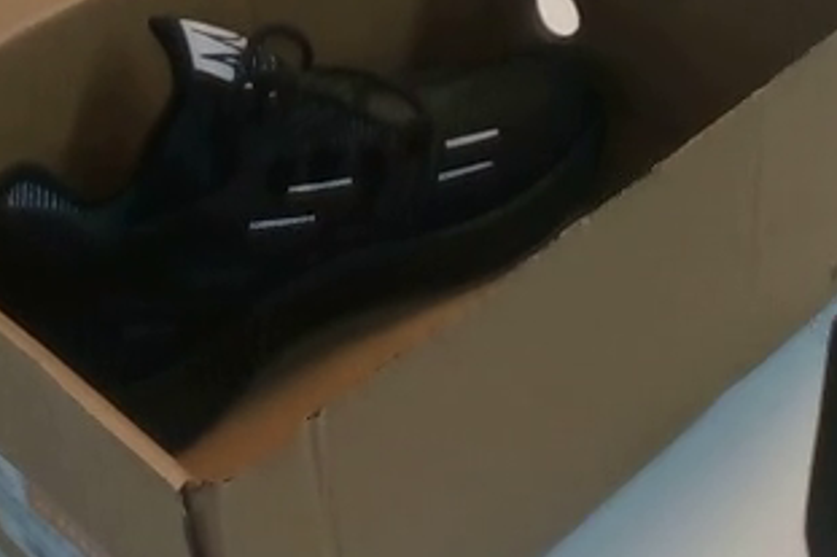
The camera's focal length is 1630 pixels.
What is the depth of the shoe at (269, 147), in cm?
60.2
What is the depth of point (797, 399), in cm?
54.2
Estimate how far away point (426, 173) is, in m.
0.587
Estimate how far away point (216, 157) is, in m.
0.562
